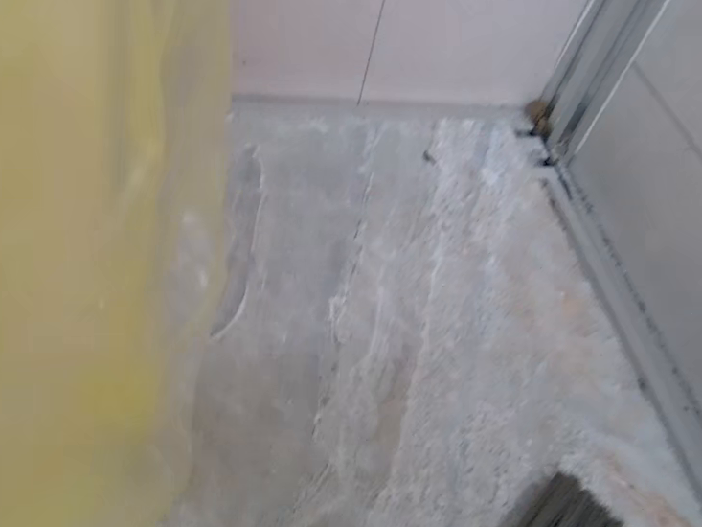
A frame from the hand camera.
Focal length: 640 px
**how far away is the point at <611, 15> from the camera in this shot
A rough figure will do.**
46 centimetres

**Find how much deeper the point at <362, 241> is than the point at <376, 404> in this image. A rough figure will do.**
6 centimetres

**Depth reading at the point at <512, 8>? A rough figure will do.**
46 centimetres

